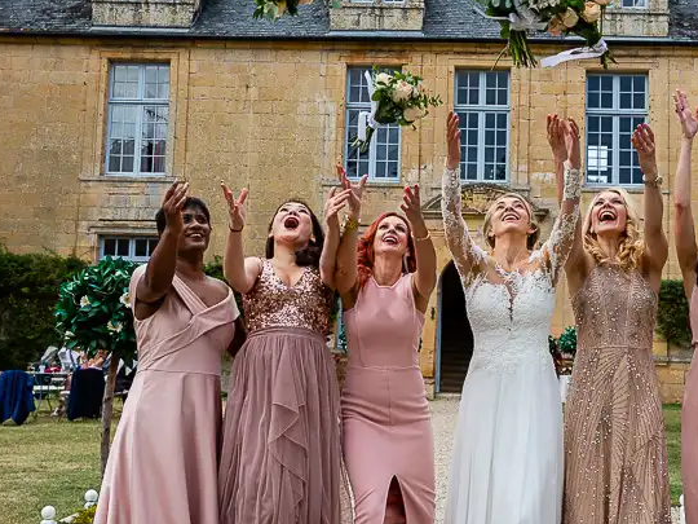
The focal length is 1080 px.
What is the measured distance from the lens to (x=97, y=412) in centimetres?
1441

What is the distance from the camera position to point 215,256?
1926cm

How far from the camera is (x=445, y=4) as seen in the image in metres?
19.2

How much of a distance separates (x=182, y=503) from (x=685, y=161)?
7.89 feet

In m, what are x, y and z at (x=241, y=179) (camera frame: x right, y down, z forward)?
(-1.86, -1.46, 19.15)

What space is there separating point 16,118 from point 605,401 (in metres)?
17.0

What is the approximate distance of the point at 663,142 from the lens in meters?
18.2

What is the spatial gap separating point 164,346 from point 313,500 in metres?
0.82

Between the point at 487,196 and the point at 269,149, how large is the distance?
3.93 meters

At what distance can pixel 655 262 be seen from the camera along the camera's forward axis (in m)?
4.41

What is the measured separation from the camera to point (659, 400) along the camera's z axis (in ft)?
14.3

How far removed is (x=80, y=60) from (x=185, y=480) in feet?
54.3

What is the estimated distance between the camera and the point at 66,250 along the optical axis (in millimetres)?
19425

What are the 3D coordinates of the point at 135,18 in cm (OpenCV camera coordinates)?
(-376, -432, 1949)

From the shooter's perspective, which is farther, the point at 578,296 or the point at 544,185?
the point at 544,185

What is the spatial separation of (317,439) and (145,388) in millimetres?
674

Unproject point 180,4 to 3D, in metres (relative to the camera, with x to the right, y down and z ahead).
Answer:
(-2.96, -4.57, 19.39)

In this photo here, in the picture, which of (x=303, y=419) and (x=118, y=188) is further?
(x=118, y=188)

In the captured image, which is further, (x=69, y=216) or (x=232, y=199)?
(x=69, y=216)

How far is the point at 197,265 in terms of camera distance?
174 inches

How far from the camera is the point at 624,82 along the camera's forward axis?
18.7m
